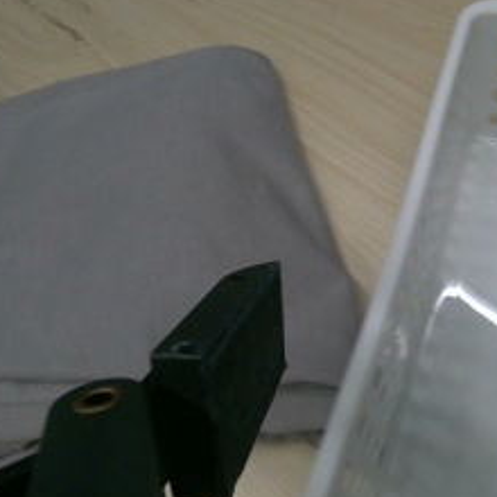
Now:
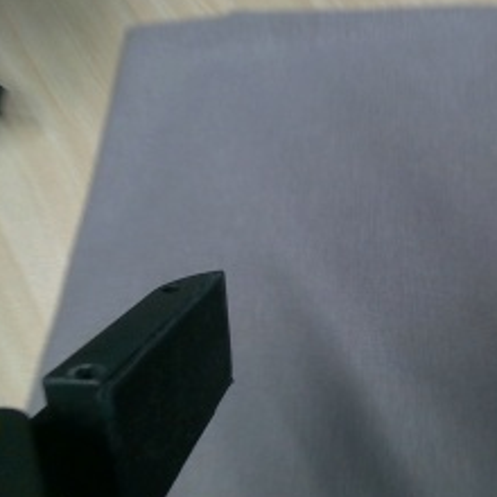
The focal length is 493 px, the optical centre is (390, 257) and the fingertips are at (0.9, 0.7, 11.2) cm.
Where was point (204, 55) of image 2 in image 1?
[36, 108]
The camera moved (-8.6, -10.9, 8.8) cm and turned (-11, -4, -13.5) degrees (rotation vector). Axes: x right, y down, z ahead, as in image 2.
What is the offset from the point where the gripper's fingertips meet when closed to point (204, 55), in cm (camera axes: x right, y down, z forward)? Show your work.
Match in image 1: (36, 108)
Lens distortion: small
Without the rotation = (36, 108) rotated by (11, 4, 13.5) degrees = (112, -74)
Parallax in y = -74 - 55 = -129 px
Pixels from centre = -74 - 257 = -331 px
Depth = (focal length × move down - pixels from centre × move ahead) / parallax = (493 × (-10.9) - (-331) × 8.8) / (-129) = (-5373.7 - (-2912.8)) / (-129) = -2460.9 / (-129) = 19.1 cm
Right of the camera = (x - centre x) × depth / focal length = (204 - 390) × 19.1 / 493 = -7.2 cm
Down from the camera = (y - centre y) × depth / focal length = (55 - 257) × 19.1 / 493 = -7.8 cm
Offset = (right, down, depth) - fingertips = (-7.2, -7.8, 19.1) - (0.9, 0.7, 11.2) = (-8.1, -8.5, 7.9) cm
Would the fingertips close on that exact spot? no
